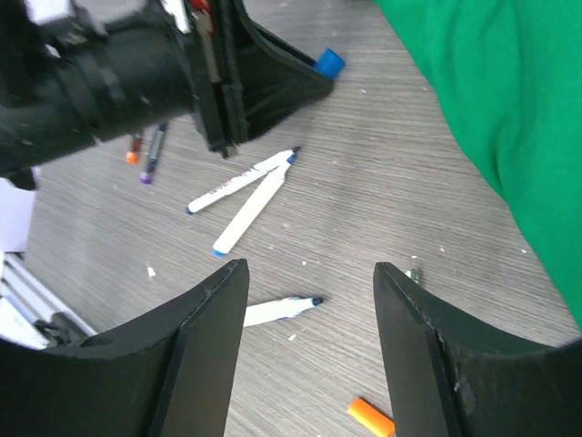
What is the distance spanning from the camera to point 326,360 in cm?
27.9

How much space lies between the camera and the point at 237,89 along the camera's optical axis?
22.6 centimetres

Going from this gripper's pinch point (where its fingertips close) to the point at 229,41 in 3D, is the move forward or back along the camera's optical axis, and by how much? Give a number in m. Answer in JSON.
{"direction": "forward", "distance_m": 0.054}

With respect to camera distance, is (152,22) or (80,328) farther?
(80,328)

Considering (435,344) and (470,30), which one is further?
(470,30)

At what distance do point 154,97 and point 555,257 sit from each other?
220mm

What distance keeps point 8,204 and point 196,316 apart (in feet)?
2.28

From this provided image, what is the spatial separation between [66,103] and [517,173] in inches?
8.91

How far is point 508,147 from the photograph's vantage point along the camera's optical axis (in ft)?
0.64

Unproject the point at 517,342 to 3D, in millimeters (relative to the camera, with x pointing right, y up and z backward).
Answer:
(42, -23, -70)

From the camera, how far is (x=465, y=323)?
0.272ft

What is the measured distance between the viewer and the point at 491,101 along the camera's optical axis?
0.646ft

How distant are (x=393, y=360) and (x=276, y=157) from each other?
0.22 m

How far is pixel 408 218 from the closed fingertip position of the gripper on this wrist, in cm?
12.1

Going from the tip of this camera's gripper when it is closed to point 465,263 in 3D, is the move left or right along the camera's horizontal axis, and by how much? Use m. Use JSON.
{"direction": "right", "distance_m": 0.095}

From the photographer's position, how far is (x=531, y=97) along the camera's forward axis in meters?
0.19

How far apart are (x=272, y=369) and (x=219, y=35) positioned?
0.778 ft

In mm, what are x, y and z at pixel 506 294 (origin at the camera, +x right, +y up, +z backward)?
(120, -42, -209)

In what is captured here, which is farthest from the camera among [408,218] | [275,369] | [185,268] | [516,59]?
[185,268]

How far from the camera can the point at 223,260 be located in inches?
13.81

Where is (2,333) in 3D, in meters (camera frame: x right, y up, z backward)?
(-0.471, -0.189, -0.666)

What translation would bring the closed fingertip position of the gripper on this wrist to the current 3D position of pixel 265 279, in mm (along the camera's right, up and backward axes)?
(-26, -30, -169)

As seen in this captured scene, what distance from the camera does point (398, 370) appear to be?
10.4 cm

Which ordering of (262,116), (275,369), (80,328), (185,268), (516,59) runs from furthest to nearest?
(80,328), (185,268), (275,369), (262,116), (516,59)

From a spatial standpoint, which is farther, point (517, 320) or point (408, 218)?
point (408, 218)

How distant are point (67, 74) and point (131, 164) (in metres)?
0.27

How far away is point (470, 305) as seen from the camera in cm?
22.0
